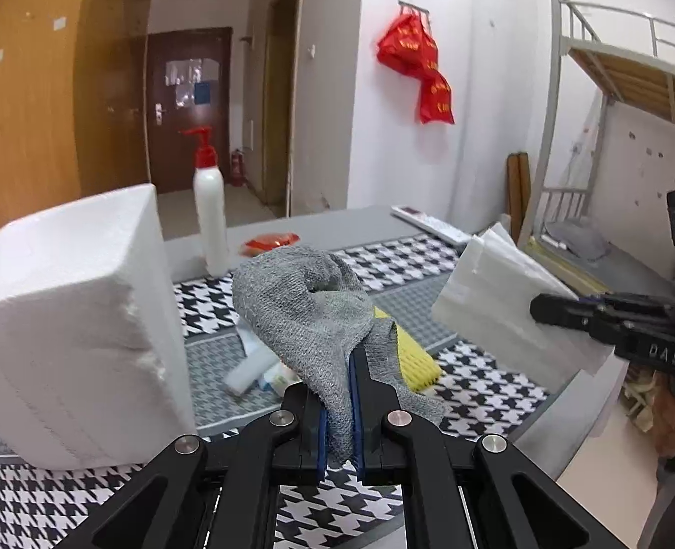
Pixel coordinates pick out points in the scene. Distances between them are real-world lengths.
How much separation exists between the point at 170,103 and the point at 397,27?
116.58 inches

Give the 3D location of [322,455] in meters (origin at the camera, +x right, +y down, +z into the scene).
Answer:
(-0.004, 0.047, 0.071)

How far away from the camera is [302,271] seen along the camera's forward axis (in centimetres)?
12.3

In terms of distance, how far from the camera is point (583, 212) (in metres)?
1.627

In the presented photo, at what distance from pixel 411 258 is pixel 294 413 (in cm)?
42.9

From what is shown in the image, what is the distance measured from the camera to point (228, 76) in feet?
9.801

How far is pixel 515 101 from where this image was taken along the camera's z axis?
170.6 centimetres

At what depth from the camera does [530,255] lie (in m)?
1.312

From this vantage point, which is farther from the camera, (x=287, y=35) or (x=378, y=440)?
(x=287, y=35)

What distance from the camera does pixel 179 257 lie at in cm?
44.5

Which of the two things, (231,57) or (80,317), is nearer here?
(80,317)

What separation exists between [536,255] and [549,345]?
1408mm

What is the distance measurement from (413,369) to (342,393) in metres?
0.198

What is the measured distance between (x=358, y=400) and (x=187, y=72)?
3985mm

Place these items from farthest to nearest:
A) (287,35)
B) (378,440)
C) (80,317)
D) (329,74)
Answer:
(287,35) > (329,74) > (80,317) > (378,440)

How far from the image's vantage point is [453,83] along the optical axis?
1431 millimetres

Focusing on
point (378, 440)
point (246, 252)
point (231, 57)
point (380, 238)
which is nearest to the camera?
point (378, 440)

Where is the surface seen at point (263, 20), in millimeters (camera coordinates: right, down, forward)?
(-706, -2432, 2147)

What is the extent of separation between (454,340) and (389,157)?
4.491 feet

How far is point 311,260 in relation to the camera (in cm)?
13.2

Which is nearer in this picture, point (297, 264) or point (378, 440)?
point (378, 440)

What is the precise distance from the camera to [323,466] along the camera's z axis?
0.069 metres

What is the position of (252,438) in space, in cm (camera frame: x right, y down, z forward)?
(-2.2, 4.3, 7.0)
